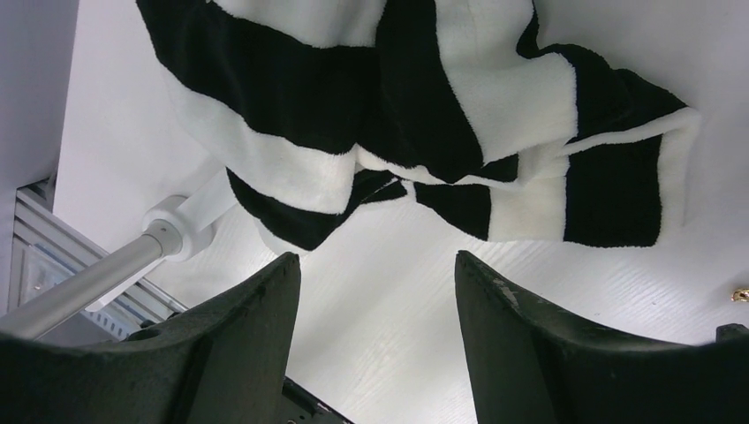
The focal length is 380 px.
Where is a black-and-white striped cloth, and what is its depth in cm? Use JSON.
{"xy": [359, 102], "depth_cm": 19.3}
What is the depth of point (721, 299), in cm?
26.5
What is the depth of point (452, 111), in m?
0.170
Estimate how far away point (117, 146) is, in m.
0.356
